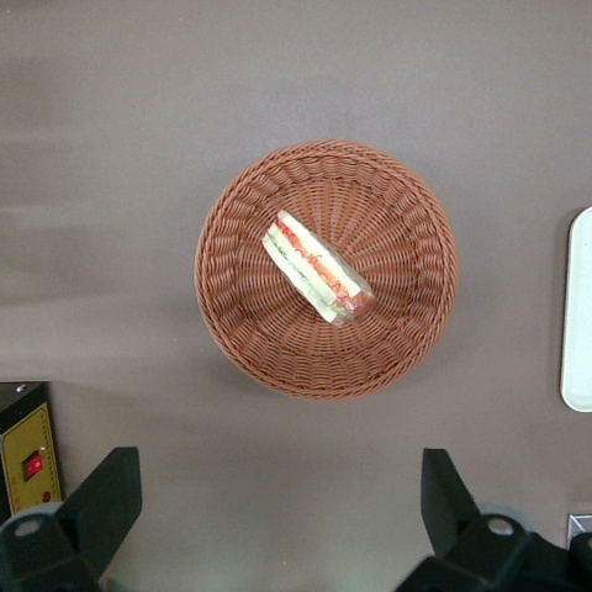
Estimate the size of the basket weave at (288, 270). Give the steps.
Real span ≈ 29.0 cm
Opposite edges: (195, 270), (456, 270)
Span in the image = 456 - 195 = 261 px
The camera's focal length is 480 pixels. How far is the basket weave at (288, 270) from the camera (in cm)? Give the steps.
Distance from the camera = focal length * real span / span in the image = 480 * 29.0 / 261 = 53.3 cm
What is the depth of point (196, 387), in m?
0.62
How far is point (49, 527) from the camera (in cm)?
10.5
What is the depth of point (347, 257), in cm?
56.1
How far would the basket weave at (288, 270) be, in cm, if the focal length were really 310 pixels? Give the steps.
Distance from the camera = focal length * real span / span in the image = 310 * 29.0 / 261 = 34.4 cm
